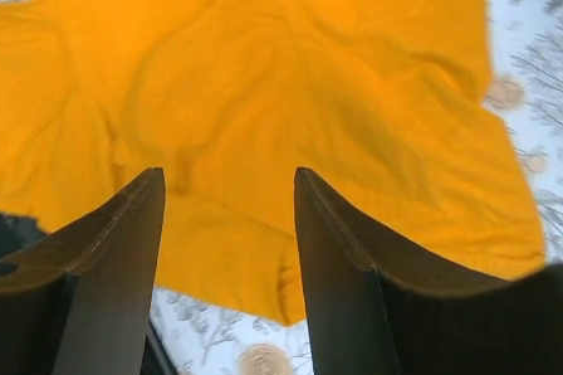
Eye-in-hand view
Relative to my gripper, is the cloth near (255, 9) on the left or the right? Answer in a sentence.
With respect to the fingers, the cloth near (255, 9) is located on the right.

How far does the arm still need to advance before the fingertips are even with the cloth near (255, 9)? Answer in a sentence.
Only counting the approach direction, the cloth near (255, 9) is forward of the fingertip plane by 17.7 centimeters.

